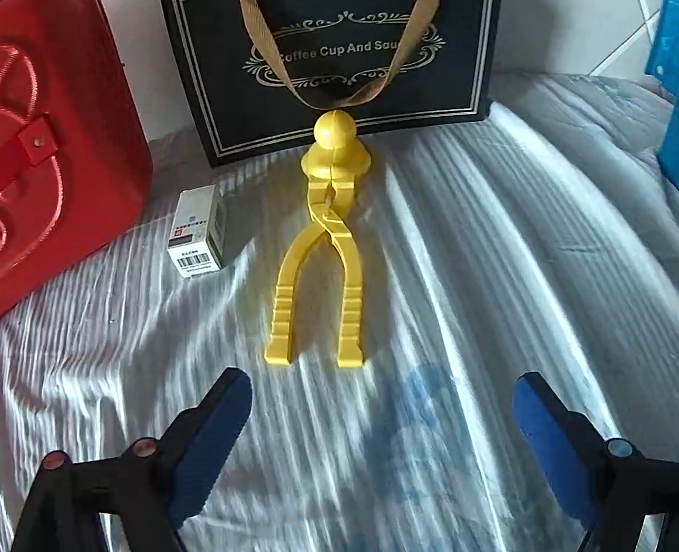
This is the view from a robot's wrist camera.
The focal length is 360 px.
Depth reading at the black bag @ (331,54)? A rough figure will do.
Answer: 25 centimeters
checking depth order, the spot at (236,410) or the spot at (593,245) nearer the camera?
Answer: the spot at (236,410)
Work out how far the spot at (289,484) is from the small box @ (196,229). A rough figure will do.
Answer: 16 centimeters
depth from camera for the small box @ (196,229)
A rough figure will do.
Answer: 22 centimeters
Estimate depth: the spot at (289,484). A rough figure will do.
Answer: 15 centimeters
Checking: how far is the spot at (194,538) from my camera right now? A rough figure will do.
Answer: 14 centimeters
